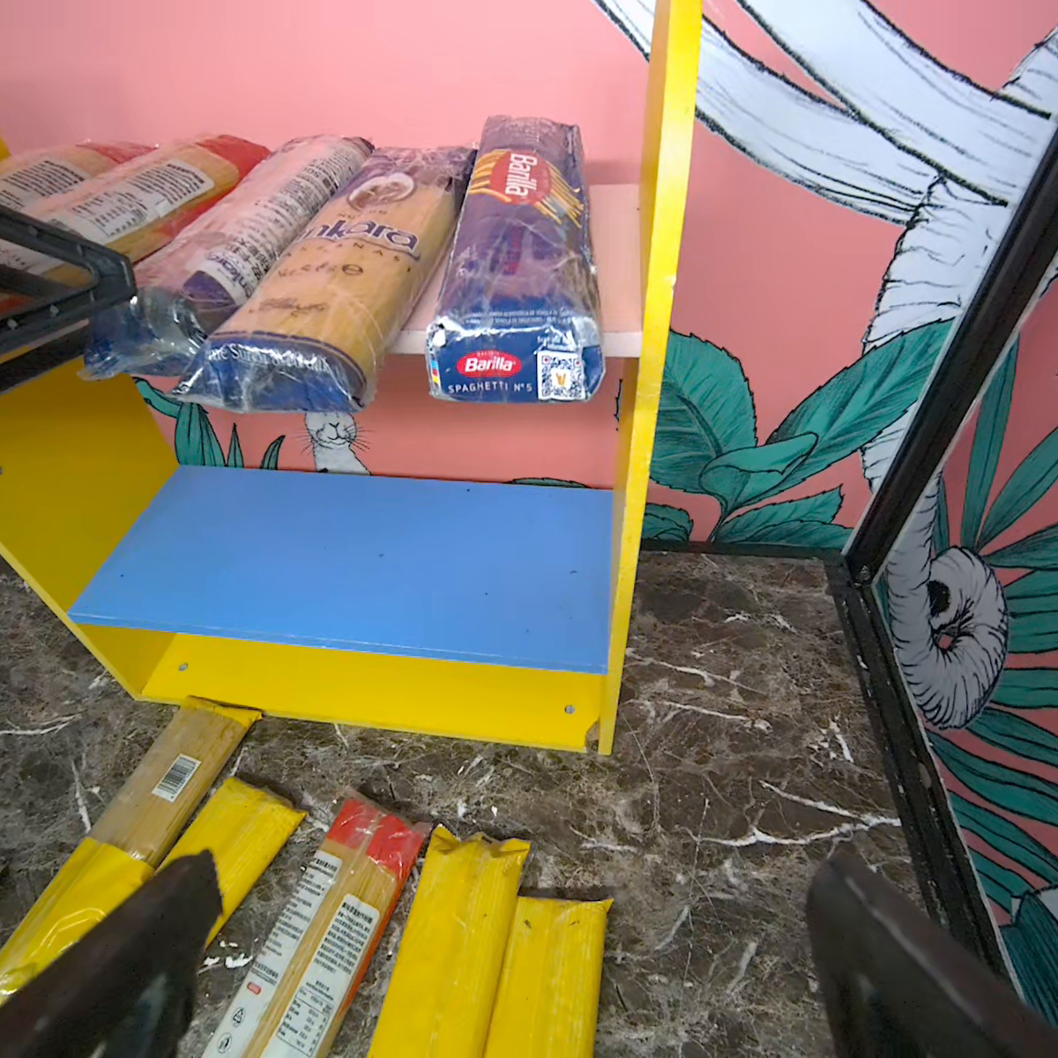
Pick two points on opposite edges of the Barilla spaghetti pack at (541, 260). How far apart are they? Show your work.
True size ≈ 6.3 cm
Opposite edges: (448, 260), (593, 260)
Size in the image = 593 - 448 = 145 px
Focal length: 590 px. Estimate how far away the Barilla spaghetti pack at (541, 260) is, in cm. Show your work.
Distance = focal length * true size / size in the image = 590 * 6.3 / 145 = 25.6 cm
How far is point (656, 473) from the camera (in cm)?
72.6
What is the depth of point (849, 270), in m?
0.54
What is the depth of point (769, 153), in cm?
49.3
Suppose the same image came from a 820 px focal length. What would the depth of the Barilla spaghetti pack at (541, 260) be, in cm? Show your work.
Distance = focal length * true size / size in the image = 820 * 6.3 / 145 = 35.6 cm
